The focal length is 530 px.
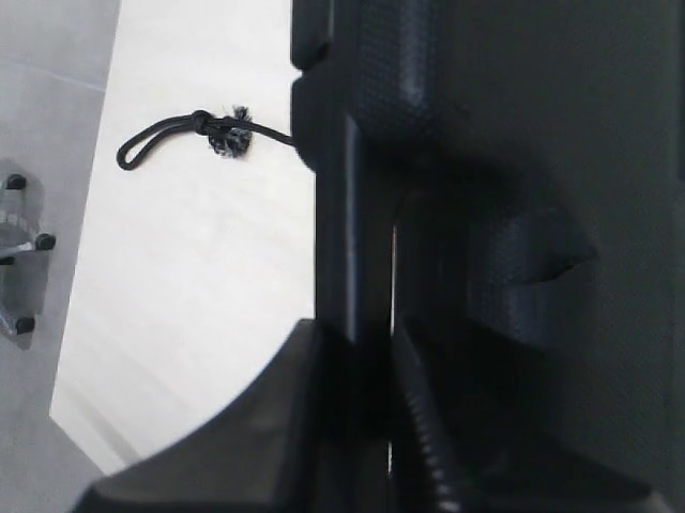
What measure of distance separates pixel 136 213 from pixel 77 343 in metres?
0.175

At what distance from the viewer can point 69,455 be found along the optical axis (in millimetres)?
1977

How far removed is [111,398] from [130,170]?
231mm

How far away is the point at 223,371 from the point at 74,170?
1.816 m

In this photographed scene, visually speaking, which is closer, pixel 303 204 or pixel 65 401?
pixel 303 204

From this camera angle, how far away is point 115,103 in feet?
1.785

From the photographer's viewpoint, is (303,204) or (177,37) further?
(177,37)

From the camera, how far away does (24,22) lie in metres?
2.126

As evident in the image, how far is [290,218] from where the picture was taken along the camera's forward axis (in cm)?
39.9

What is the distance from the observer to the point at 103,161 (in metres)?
0.556

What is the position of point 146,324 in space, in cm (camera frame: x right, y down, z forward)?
(-18.6, 8.7, 50.5)

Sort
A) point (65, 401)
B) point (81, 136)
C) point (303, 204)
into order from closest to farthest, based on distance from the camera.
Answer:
point (303, 204) < point (65, 401) < point (81, 136)

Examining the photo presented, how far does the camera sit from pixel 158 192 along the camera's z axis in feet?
1.633

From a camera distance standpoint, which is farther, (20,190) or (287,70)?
(20,190)

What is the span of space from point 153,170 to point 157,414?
228 mm

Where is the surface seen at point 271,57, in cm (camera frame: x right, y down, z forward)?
(-5.5, -13.8, 41.5)

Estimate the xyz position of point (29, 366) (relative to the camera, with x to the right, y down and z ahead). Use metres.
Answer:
(-1.272, 0.541, 2.173)

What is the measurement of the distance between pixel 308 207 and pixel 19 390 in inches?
92.45

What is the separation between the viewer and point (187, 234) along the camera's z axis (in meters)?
0.472

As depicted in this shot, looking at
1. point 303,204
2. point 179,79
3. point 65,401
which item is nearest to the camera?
point 303,204

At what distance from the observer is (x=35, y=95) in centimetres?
213.0

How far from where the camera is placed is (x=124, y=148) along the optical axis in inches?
20.88

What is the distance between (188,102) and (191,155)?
4.8cm
